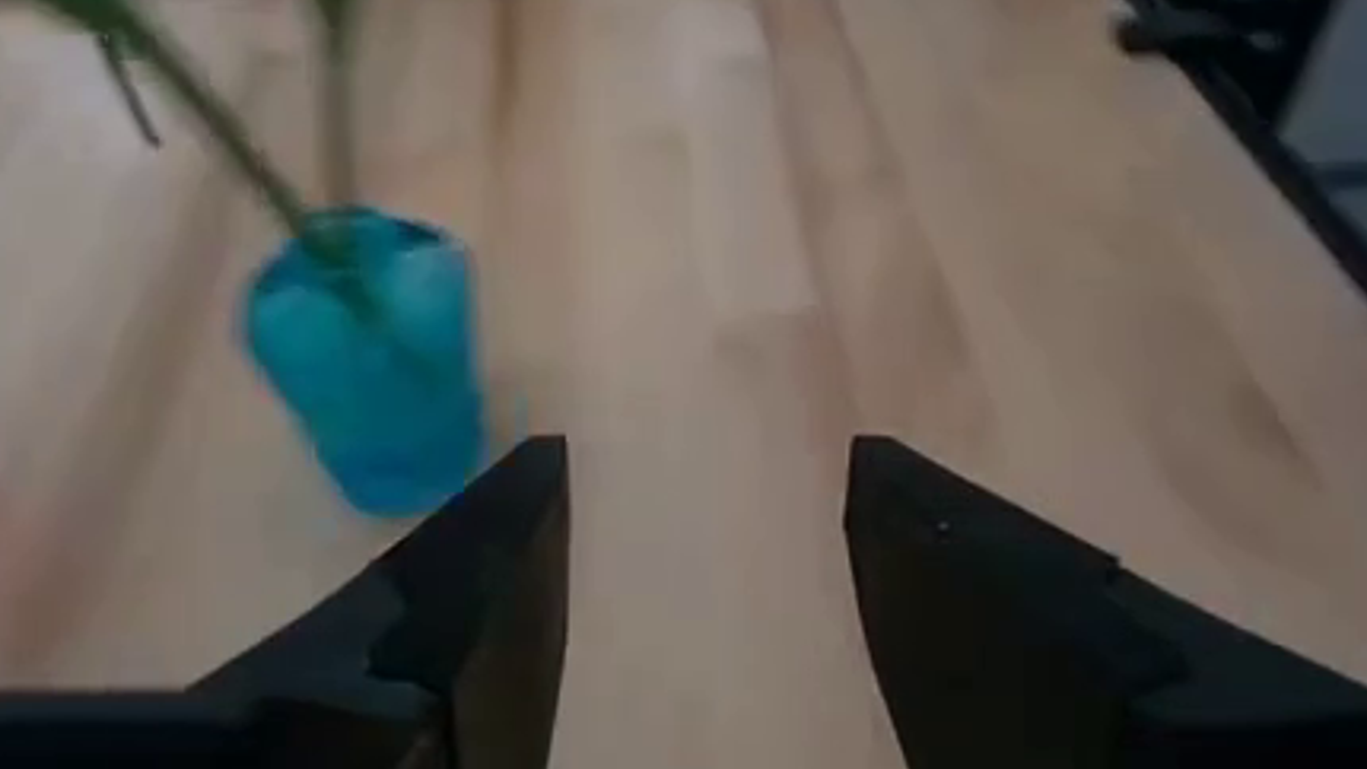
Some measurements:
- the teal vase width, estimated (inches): 2.4
